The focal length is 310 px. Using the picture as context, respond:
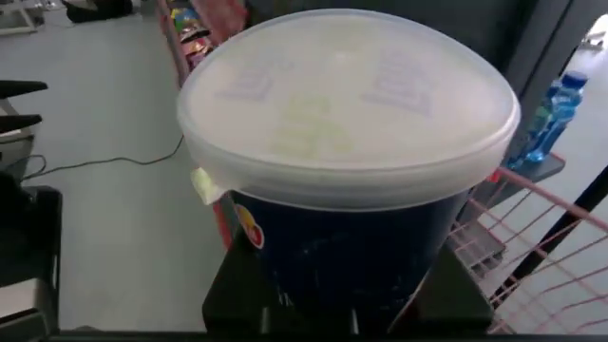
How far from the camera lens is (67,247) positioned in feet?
3.619

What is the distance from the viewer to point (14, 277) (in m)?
0.460

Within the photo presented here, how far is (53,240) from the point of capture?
20.35 inches

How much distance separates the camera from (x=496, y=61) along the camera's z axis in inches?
14.04

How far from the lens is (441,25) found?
0.300m

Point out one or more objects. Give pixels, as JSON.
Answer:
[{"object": "white lid", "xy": [347, 95]}]

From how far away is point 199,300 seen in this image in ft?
3.081
